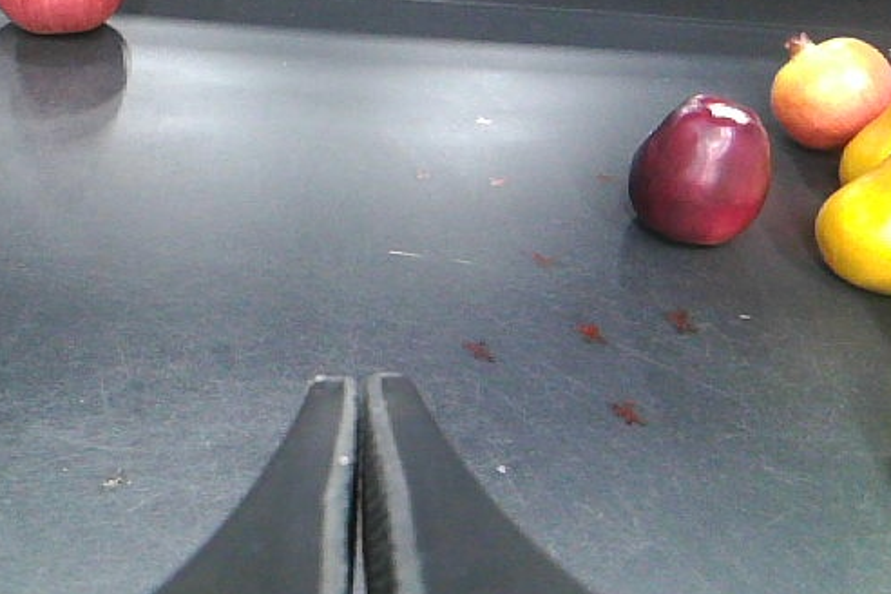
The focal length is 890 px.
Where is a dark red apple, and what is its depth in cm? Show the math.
Pixel: (703, 167)
Edges: (679, 240), (725, 100)
Apparent size = √((725 − 679)² + (240 − 100)²) = 147 px
Physical size ≈ 8.5 cm
Depth = focal length × physical size ÷ apparent size = 890 × 8.5 ÷ 147 = 51.5 cm
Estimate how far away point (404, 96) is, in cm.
66.9
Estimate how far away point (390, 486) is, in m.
0.089
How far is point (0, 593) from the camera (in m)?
0.329
